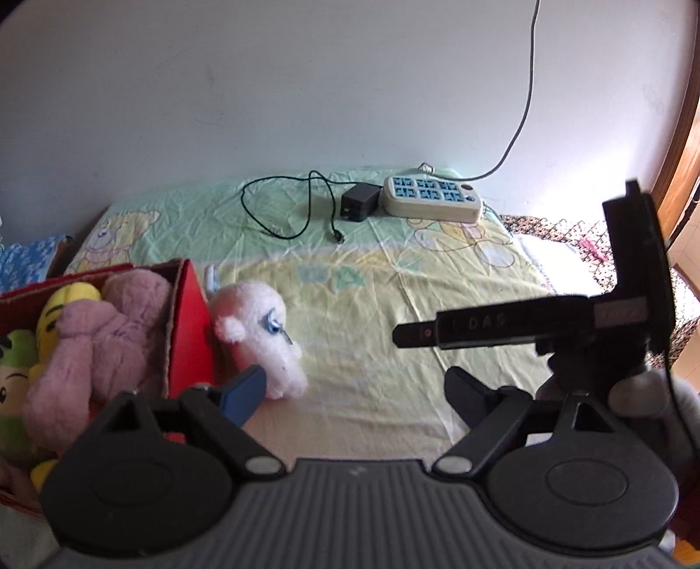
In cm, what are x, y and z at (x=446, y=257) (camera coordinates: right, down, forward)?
(12.2, -4.9, 45.2)

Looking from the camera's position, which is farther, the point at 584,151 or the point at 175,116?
the point at 584,151

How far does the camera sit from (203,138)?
520 mm

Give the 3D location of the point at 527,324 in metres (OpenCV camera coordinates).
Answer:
(0.080, 0.016, 0.141)

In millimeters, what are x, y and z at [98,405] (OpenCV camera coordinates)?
(-155, 67, 136)

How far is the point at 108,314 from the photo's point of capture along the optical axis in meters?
0.156

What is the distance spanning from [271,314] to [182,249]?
249 millimetres

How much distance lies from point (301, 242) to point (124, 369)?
33.3 centimetres

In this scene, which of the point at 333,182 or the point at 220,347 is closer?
the point at 220,347

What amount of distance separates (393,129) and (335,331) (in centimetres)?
45.2

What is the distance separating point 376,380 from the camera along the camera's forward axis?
30.8cm

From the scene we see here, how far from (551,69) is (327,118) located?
20.98 inches

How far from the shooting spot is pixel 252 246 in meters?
0.444

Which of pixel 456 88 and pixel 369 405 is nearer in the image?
pixel 369 405

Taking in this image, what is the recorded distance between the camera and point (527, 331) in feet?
0.461

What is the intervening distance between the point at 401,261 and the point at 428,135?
0.346 meters

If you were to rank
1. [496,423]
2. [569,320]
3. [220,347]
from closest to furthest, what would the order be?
1. [496,423]
2. [569,320]
3. [220,347]

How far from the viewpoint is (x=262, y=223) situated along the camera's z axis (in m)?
0.487

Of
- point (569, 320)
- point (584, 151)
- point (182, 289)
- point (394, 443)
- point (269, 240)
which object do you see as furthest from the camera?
point (584, 151)

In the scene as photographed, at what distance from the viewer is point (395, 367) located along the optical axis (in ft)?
1.050

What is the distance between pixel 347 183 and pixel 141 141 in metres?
0.426

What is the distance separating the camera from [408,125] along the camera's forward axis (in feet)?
1.949

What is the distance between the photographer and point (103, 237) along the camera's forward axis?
44.7cm
